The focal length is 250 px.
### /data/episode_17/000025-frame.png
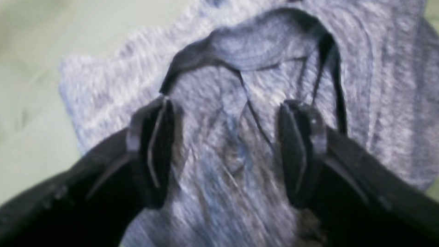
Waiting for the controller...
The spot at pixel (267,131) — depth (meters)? 0.114 meters
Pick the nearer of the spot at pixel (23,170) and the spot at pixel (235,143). the spot at pixel (235,143)
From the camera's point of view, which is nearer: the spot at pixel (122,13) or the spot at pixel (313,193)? the spot at pixel (313,193)
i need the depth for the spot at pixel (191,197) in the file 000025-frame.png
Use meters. 0.113 meters
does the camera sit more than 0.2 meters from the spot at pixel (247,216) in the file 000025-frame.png nope
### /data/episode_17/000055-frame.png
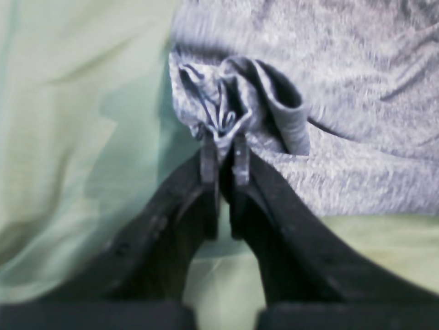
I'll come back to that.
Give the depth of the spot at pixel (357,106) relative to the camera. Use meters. 0.165 meters
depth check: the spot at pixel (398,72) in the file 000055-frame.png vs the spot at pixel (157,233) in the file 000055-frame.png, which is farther the spot at pixel (398,72) in the file 000055-frame.png
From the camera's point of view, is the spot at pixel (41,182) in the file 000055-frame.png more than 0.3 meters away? nope
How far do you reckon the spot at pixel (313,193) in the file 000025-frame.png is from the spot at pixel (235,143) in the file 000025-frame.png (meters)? 0.044 meters
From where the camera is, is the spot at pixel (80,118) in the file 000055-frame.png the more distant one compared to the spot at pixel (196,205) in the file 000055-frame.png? yep
